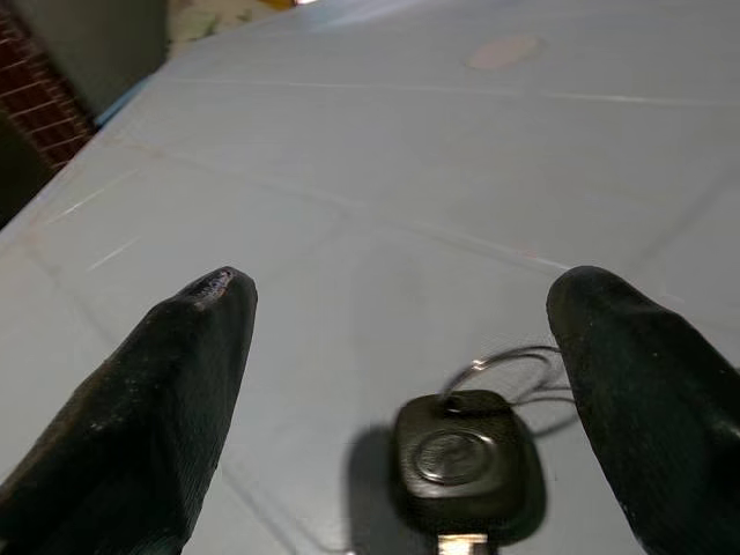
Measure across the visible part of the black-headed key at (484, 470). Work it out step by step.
Real size ≈ 3.6 cm
Edge pixels: (394, 483), (538, 463)
Apparent size = √((538 - 394)² + (483 - 463)²) = 145 px
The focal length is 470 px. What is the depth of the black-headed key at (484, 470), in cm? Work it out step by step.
Depth = focal length × real size / apparent size = 470 × 3.6 / 145 = 11.7 cm
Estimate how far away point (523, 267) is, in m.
0.16
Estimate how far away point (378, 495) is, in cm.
12.1
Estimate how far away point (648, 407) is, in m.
0.07
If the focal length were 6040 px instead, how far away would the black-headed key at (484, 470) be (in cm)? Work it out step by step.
Depth = focal length × real size / apparent size = 6040 × 3.6 / 145 = 150.0 cm
